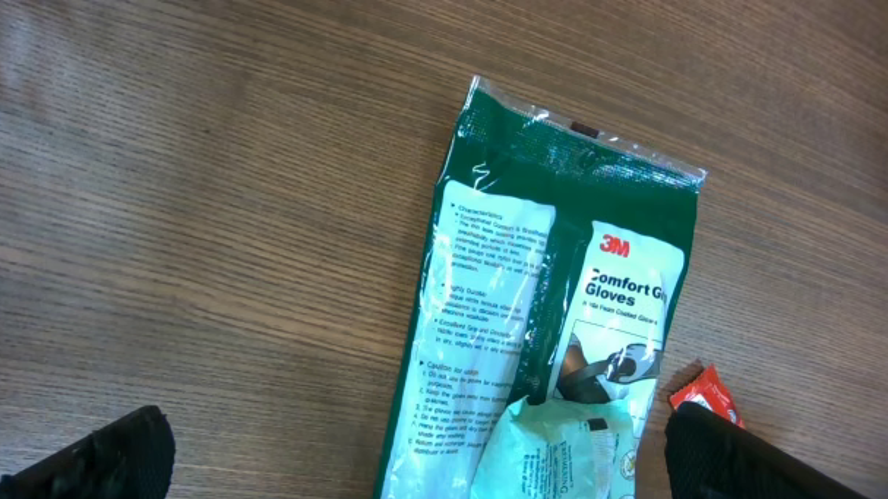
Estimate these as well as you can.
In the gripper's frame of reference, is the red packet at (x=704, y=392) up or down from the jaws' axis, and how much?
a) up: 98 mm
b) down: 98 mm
b
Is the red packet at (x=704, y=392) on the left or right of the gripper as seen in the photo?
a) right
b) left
a
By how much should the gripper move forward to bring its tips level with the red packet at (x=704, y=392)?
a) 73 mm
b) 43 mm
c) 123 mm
c
